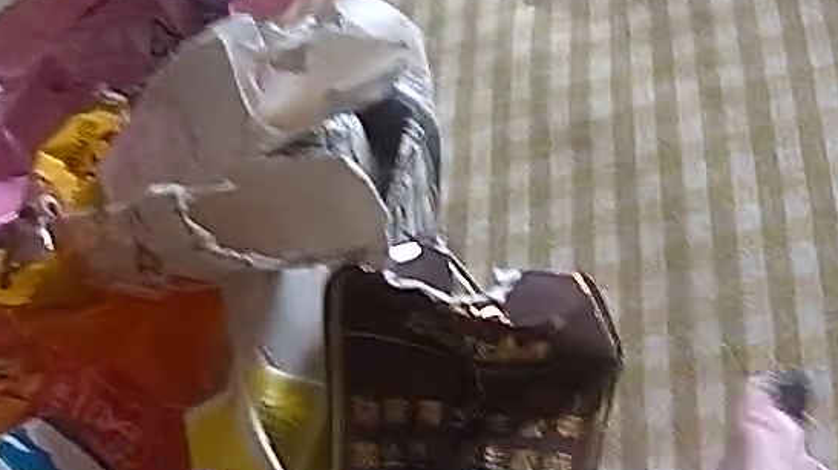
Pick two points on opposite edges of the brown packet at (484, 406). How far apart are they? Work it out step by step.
Actual size: about 4.7 cm
Edge pixels: (328, 406), (608, 406)
Size in the image = 608 - 328 = 280 px
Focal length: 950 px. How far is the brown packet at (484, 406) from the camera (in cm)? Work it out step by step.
Distance from the camera = focal length * actual size / size in the image = 950 * 4.7 / 280 = 15.9 cm
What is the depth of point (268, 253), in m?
0.14
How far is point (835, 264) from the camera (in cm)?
17.4
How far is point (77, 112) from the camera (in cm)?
24.1
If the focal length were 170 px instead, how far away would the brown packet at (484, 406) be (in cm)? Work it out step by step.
Distance from the camera = focal length * actual size / size in the image = 170 * 4.7 / 280 = 2.9 cm
